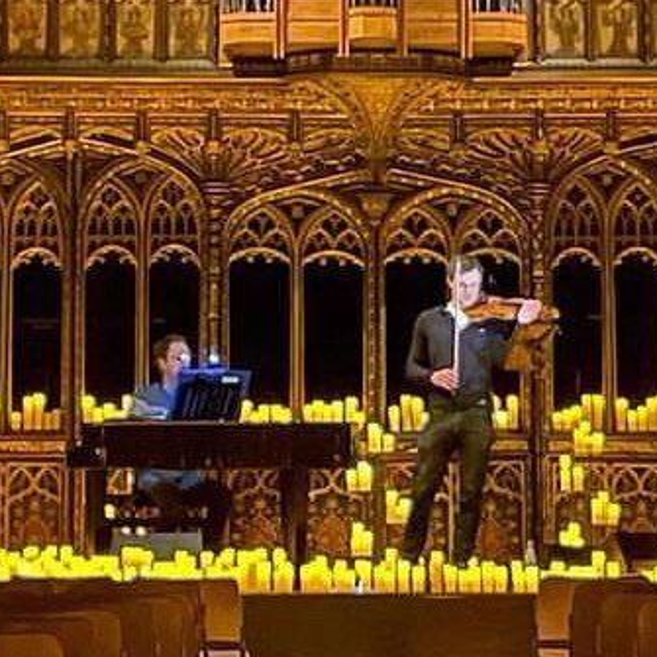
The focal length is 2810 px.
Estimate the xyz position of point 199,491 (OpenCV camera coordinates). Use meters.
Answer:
(-0.87, 1.09, 18.93)

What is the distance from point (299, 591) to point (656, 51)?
19.3ft

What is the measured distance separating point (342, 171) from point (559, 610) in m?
8.41

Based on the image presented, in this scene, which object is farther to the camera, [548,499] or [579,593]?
[548,499]

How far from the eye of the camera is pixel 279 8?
65.0 feet

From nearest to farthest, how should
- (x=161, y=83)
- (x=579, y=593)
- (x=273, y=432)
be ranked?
1. (x=579, y=593)
2. (x=273, y=432)
3. (x=161, y=83)

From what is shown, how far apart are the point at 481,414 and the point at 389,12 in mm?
3210

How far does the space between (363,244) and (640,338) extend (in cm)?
258

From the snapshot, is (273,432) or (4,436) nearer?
(273,432)

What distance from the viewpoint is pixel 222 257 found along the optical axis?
2145cm

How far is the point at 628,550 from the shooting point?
18.7 meters

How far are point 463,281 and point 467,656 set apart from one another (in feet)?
10.0

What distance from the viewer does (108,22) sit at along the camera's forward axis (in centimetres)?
2083

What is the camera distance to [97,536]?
19788 millimetres

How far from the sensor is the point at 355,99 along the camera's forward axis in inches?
795

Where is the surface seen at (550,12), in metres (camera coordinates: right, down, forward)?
(1.64, -2.34, 20.75)

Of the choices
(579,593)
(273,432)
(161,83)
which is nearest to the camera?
(579,593)

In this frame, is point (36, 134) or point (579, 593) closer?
point (579, 593)

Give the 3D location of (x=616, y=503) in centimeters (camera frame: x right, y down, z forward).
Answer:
(215, 130, 2111)

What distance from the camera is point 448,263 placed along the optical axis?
846 inches

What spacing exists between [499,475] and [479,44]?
139 inches

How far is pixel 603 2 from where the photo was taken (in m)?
20.8

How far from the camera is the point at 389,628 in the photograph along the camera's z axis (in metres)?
16.0
